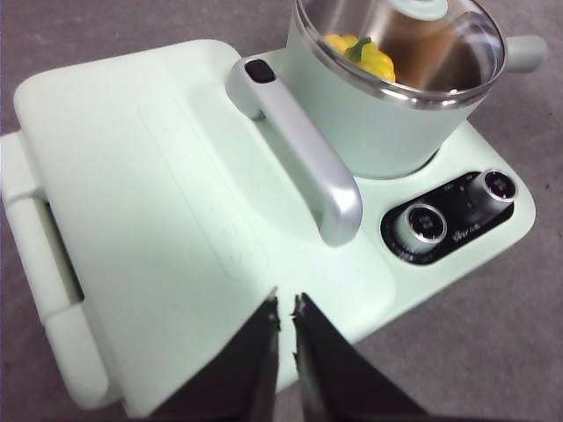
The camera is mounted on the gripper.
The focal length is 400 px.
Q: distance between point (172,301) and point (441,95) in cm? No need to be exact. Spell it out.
Twenty centimetres
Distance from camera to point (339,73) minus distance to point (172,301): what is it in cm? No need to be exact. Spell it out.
Four centimetres
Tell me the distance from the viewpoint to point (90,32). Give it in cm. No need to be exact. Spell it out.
Forty-two centimetres
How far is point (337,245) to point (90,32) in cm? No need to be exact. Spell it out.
Thirty-six centimetres
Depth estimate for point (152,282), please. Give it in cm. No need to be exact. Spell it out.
Twenty-two centimetres
